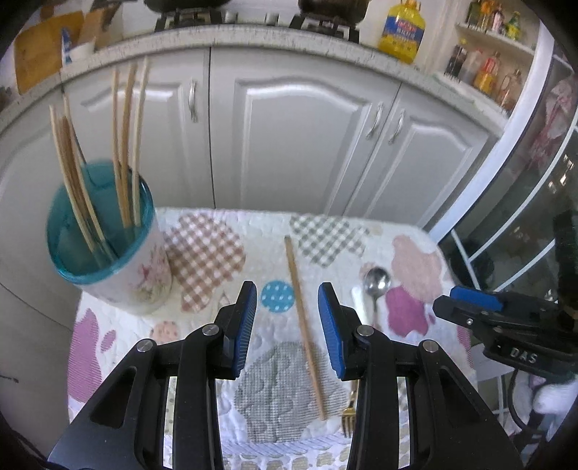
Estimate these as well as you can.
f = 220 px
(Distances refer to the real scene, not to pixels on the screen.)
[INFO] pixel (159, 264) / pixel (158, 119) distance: 44.0 centimeters
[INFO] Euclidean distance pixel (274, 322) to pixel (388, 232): 24.2 centimeters
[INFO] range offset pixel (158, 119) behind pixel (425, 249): 8.6 centimeters
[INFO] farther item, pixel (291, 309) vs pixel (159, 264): pixel (291, 309)
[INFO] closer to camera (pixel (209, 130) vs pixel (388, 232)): pixel (388, 232)
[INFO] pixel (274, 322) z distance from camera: 24.0 centimeters
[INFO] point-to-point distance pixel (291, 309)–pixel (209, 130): 46.5 centimeters
